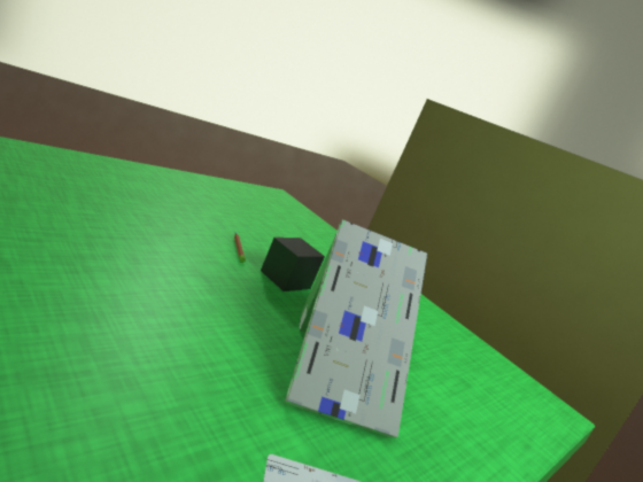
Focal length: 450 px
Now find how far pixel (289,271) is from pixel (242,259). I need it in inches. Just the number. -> 2.8
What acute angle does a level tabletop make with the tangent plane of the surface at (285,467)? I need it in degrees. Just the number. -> 0
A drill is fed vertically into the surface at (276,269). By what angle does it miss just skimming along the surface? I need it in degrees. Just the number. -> 0
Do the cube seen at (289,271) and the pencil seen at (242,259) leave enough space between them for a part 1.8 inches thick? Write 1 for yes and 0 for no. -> 0
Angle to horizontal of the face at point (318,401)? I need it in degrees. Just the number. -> 42
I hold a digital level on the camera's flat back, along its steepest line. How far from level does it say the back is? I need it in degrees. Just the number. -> 72
